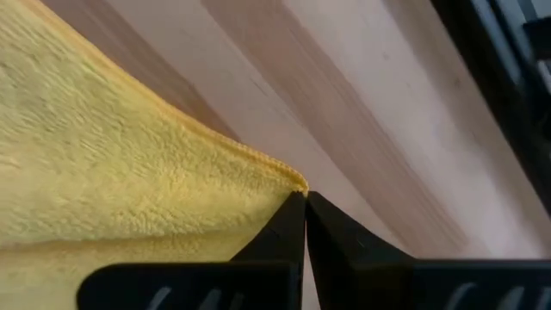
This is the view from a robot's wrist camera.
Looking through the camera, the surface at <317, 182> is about 143 millimeters away.
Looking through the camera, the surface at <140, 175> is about 111 millimeters away.
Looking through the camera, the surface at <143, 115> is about 107 millimeters away.
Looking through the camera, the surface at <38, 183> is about 105 millimeters away.
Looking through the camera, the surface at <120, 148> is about 107 millimeters away.
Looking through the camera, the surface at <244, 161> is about 118 millimeters away.
